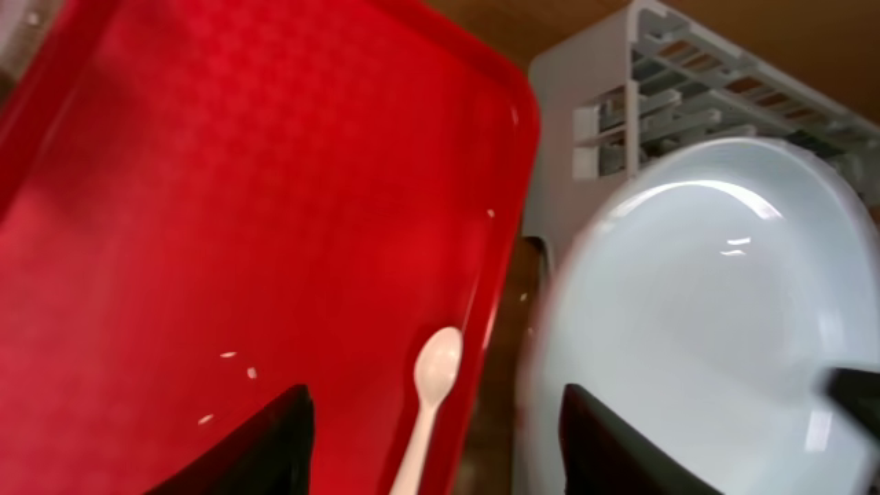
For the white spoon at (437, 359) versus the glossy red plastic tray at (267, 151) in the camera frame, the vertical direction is down.
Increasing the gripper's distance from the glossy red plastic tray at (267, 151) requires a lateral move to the right.
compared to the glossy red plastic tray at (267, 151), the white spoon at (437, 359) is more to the right in this shot.
